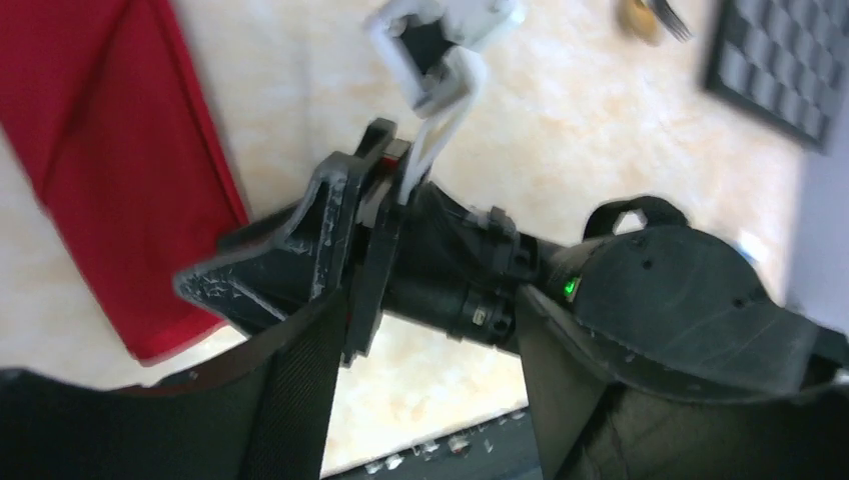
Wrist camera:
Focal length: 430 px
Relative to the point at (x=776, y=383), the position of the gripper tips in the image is higher.
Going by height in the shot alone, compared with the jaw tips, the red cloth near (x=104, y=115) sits higher.
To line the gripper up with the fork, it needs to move 10 inches right.
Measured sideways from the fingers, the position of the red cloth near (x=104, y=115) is 6 inches left.
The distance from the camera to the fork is 17 inches.
